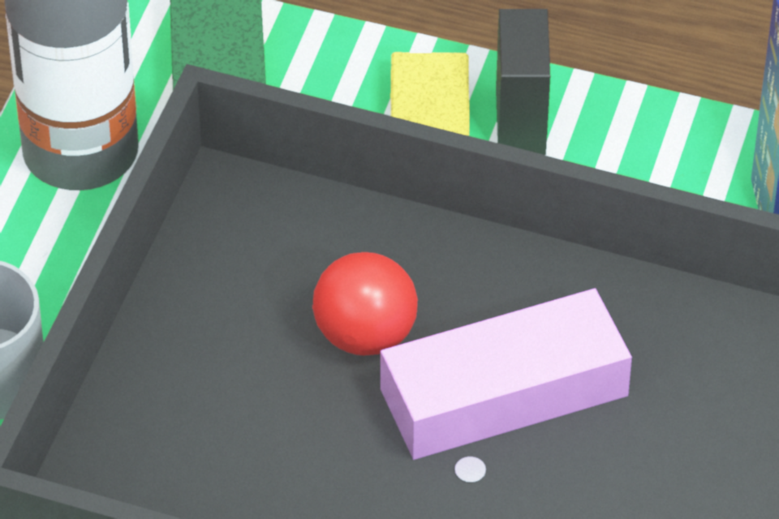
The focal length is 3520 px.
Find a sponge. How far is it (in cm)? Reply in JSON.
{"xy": [432, 89], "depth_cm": 265.2}
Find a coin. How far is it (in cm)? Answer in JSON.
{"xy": [470, 469], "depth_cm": 245.1}
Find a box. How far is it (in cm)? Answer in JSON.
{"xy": [522, 79], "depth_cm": 257.9}
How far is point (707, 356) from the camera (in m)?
2.52
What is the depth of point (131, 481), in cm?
244.6
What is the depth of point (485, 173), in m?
2.56
